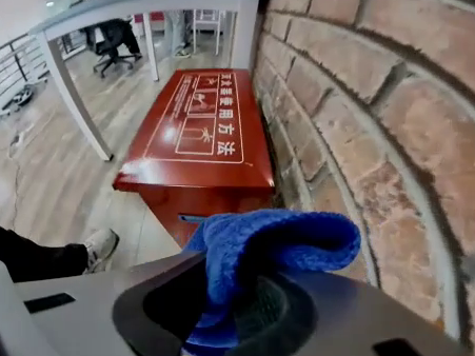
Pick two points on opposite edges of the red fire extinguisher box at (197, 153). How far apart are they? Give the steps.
True size ≈ 19.8 cm
Edge pixels: (117, 175), (265, 135)
Size in pixels = sqrt((265 - 117)^2 + (175 - 135)^2) = 153 px
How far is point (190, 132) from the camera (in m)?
0.220
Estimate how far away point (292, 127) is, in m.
0.231
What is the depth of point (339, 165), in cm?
13.0
